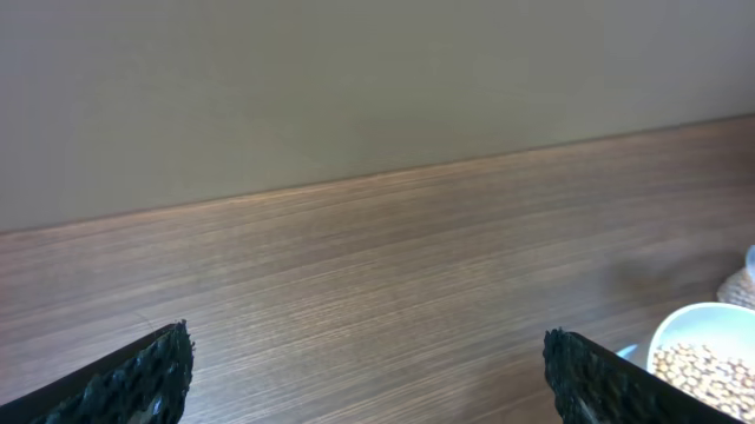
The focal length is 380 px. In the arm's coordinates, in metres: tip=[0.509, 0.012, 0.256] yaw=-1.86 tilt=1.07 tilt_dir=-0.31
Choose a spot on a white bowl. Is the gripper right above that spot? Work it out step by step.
White bowl: pixel (714, 324)
Spot straight below the gripper: below the picture
Gap right in the picture ≈ 0.278 m
Gap up in the picture ≈ 0.078 m
Picture right, in the arm's axes = (cos(yaw), sin(yaw)) = (cos(-1.86), sin(-1.86)) = (-0.285, -0.958)
Picture up, in the arm's axes = (-sin(yaw), cos(yaw)) = (0.958, -0.285)
Move = gap right * picture right + gap up * picture up = 0.278 * (-0.285, -0.958) + 0.078 * (0.958, -0.285) = (-0.005, -0.289) m
Goal = tip + move = (0.509, 0.012) + (-0.005, -0.289) = (0.504, -0.277) m
Length of the move = sqrt((-0.005)^2 + (-0.289)^2) = 0.289 m
Lined up (within 0.02 m)? 0.289 >= 0.02, so no
